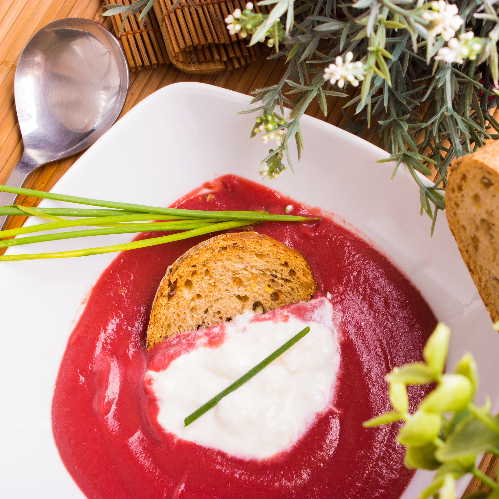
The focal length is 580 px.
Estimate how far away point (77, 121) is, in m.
0.23
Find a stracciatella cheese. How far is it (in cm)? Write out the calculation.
Pixel: (263, 393)
Endpoints: (159, 423), (337, 347)
Size in pixels = √((337 - 159)² + (423 - 347)²) = 194 px
Real size ≈ 7.3 cm
Depth = focal length · real size / size in pixels = 580 · 7.3 / 194 = 21.8 cm
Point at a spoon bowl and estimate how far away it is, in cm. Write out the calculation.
Pixel: (67, 88)
Endpoints: (42, 163), (91, 21)
Size in pixels = √((91 - 42)² + (163 - 21)²) = 150 px
Real size ≈ 5.9 cm
Depth = focal length · real size / size in pixels = 580 · 5.9 / 150 = 22.8 cm
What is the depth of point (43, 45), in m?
0.23
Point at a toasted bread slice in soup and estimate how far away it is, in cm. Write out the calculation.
Pixel: (227, 283)
Endpoints: (152, 308), (303, 257)
Size in pixels = √((303 - 152)² + (308 - 257)²) = 159 px
Real size ≈ 6.2 cm
Depth = focal length · real size / size in pixels = 580 · 6.2 / 159 = 22.6 cm
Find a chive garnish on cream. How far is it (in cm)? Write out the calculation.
Pixel: (246, 377)
Endpoints: (185, 423), (309, 328)
Size in pixels = √((309 - 185)² + (423 - 328)²) = 156 px
Real size ≈ 5.7 cm
Depth = focal length · real size / size in pixels = 580 · 5.7 / 156 = 21.2 cm
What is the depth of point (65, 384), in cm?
21.8
